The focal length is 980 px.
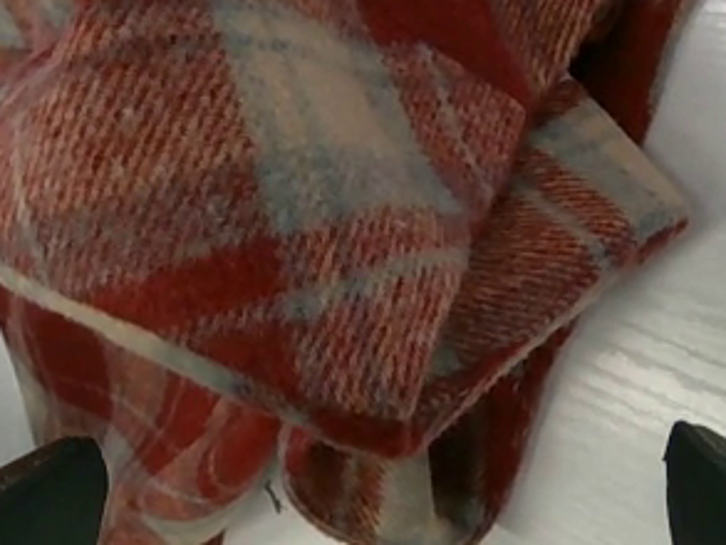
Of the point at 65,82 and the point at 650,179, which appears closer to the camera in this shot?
the point at 65,82

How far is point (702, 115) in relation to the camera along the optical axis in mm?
220

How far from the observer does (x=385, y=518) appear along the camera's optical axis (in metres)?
0.247

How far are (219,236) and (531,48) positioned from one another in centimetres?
9.5

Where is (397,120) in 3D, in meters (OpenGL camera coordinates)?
(0.006, 0.027, -0.175)

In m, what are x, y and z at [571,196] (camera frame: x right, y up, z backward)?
(0.042, 0.015, -0.195)

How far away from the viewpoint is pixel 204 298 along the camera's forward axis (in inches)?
5.79

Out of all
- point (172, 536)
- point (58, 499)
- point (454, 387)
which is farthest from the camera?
point (172, 536)

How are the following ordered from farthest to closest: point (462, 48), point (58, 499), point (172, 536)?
point (172, 536), point (462, 48), point (58, 499)

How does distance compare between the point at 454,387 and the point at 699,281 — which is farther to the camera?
the point at 699,281

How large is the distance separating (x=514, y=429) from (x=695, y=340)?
2.19 inches

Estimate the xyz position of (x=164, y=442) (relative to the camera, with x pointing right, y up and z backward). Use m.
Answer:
(-0.066, -0.057, -0.328)

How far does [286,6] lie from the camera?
16.8cm

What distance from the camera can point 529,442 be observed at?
261mm

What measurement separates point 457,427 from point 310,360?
129mm

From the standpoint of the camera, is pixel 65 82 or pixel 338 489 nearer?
pixel 65 82

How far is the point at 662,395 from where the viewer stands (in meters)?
0.232

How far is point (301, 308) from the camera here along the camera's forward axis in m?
0.147

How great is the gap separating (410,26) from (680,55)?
6.9cm

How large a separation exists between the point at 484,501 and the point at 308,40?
147 mm

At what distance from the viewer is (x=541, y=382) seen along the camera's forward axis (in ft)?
0.830

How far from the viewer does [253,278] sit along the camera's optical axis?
0.482ft

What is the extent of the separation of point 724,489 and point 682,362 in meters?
0.116
